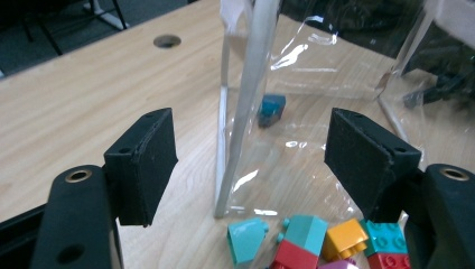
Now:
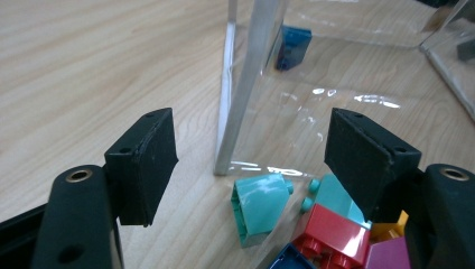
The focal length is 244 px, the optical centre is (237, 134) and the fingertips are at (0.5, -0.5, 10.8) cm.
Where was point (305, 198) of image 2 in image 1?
[279, 233]
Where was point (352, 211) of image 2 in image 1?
[307, 243]
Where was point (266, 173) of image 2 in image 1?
[252, 213]
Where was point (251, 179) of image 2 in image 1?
[239, 223]
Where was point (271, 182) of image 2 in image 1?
[253, 223]
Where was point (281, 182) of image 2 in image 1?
[260, 223]
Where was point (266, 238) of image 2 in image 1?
[251, 263]
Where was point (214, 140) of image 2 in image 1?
[213, 189]
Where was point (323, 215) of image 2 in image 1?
[287, 247]
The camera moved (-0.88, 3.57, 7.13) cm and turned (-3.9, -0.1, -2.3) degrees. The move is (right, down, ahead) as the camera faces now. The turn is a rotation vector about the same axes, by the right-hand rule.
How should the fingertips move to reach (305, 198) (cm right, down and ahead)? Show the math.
In image 1: (279, 233)
Lens distortion: small
Without the rotation = (279, 233) rotated by (3.9, 0.1, 2.3) degrees = (275, 216)
Shift in x = 275 - 305 = -30 px
Pixels from centre = 275 - 237 = 38 px
Depth = (focal length · move right - pixels from centre · move ahead) / shift = (244 · (-0.88) - 38 · 7.13) / (-30) = (-214.72 - 270.94) / (-30) = -485.66 / (-30) = 16.2 cm
Right of the camera = (x - centre x) · depth / focal length = (305 - 237) · 16.2 / 244 = 4.5 cm
Down from the camera = (y - centre y) · depth / focal length = (198 - 134) · 16.2 / 244 = 4.2 cm
Offset = (right, down, depth) - fingertips = (4.5, 4.2, 16.2) - (0.5, -0.5, 10.8) = (4.0, 4.7, 5.4) cm
Between the fingers? no
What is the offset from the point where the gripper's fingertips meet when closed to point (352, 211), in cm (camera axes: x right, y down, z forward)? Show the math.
In image 1: (307, 243)
Lens distortion: small
Without the rotation = (307, 243) rotated by (3.9, 0.1, 2.3) degrees = (302, 226)
Shift in x = 302 - 352 = -50 px
Pixels from centre = 302 - 237 = 65 px
Depth = (focal length · move right - pixels from centre · move ahead) / shift = (244 · (-0.88) - 65 · 7.13) / (-50) = (-214.72 - 463.45) / (-50) = -678.17 / (-50) = 13.6 cm
Right of the camera = (x - centre x) · depth / focal length = (352 - 237) · 13.6 / 244 = 6.4 cm
Down from the camera = (y - centre y) · depth / focal length = (211 - 134) · 13.6 / 244 = 4.3 cm
Offset = (right, down, depth) - fingertips = (6.4, 4.3, 13.6) - (0.5, -0.5, 10.8) = (5.9, 4.8, 2.8) cm
Between the fingers? no
